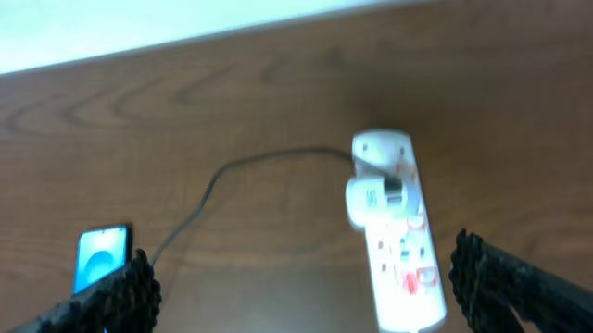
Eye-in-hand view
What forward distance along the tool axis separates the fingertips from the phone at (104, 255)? 227mm
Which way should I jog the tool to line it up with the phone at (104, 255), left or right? left
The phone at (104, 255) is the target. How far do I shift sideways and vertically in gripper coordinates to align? left 246mm; down 195mm
